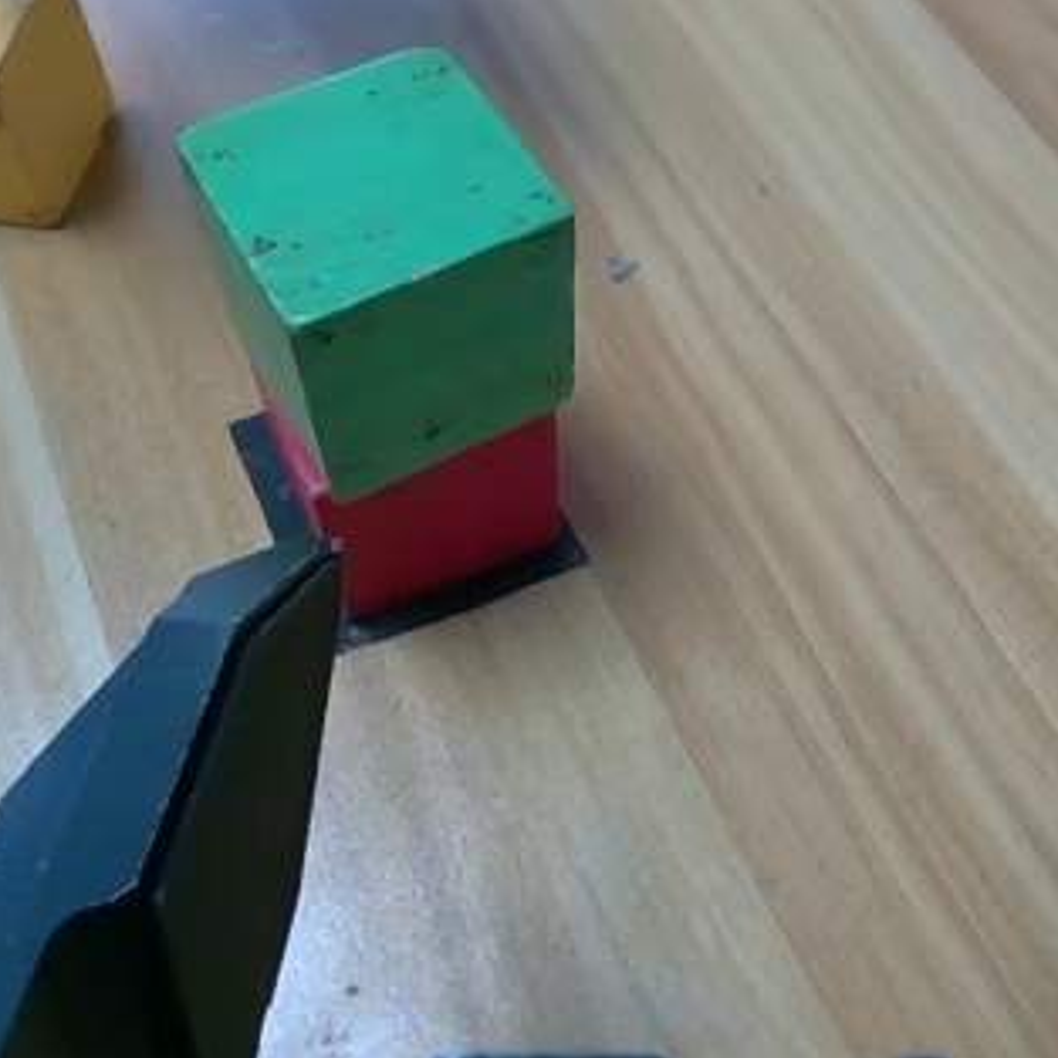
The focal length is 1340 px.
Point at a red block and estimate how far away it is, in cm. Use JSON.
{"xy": [474, 512], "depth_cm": 21.6}
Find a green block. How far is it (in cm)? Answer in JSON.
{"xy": [393, 238], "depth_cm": 16.7}
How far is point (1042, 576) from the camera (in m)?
0.236
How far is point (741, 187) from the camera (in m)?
0.286
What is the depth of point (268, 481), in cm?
24.3
